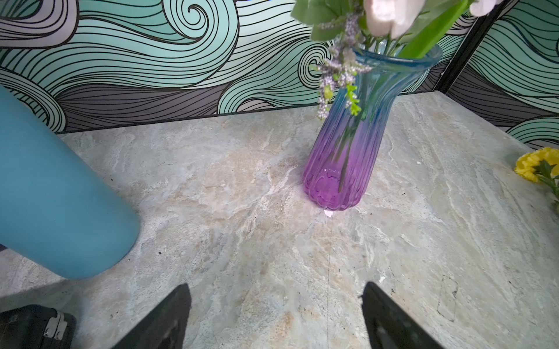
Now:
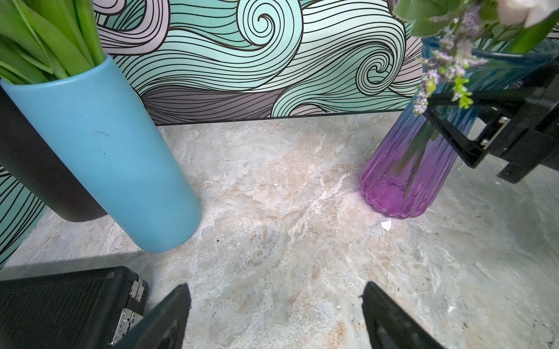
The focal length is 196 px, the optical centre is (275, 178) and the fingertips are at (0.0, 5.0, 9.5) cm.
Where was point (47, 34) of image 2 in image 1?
out of view
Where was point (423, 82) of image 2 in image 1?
[322, 88]
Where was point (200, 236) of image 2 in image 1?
[139, 251]
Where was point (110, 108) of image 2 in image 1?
out of view
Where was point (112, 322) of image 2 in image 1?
out of view
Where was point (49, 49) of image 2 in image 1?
out of view
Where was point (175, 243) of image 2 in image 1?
[108, 264]
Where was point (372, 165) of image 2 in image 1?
[311, 157]
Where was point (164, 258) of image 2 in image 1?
[95, 283]
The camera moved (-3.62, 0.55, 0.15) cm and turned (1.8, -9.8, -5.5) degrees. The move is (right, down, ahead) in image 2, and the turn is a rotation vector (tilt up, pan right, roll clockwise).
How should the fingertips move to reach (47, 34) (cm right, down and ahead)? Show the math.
Match in image 1: out of view, so can't triangulate
Depth by eye ≈ 11.9 cm
Right of the camera ≈ -13.9 cm
Down from the camera ≈ -8.3 cm
Offset = (right, down, depth) - fingertips = (-13.9, -8.3, 11.9) - (0.0, 5.0, 9.5) = (-13.9, -13.3, 2.4) cm
Between the fingers? no
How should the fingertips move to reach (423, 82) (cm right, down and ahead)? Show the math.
Match in image 1: (322, 88)
Lens distortion: small
Corrected for the turn = (322, 88) rotated by (-1.8, 9.8, 5.5) degrees = (367, 97)
Disparity in x = 367 - 423 = -56 px
Pixels from centre = 367 - 275 = 92 px
Depth = (focal length · move right - pixels from centre · move ahead) / disparity = (196 · (-3.62) - 92 · 0.15) / (-56) = (-709.52 - 13.8) / (-56) = -723.32 / (-56) = 12.9 cm
Right of the camera ≈ 9.7 cm
Down from the camera ≈ -6.0 cm
Offset = (right, down, depth) - fingertips = (9.7, -6.0, 12.9) - (0.0, 5.0, 9.5) = (9.7, -11.0, 3.4) cm
Between the fingers? no
